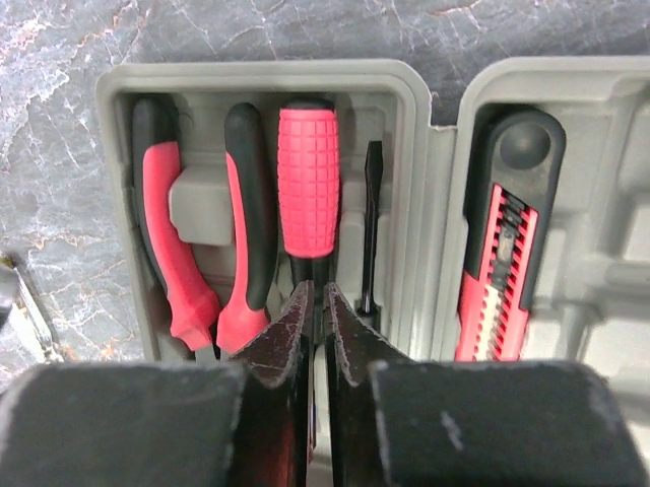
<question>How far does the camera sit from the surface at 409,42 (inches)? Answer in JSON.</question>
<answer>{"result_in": 5.4}</answer>
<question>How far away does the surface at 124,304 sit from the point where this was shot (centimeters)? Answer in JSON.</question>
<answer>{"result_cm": 21.3}</answer>
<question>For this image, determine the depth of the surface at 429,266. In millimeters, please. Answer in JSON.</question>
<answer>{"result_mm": 140}</answer>
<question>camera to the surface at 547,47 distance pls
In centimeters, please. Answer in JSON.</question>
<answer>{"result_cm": 12.9}</answer>
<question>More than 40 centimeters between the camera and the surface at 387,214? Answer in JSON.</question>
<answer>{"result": false}</answer>
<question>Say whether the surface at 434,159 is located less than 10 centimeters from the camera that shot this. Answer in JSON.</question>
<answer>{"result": false}</answer>
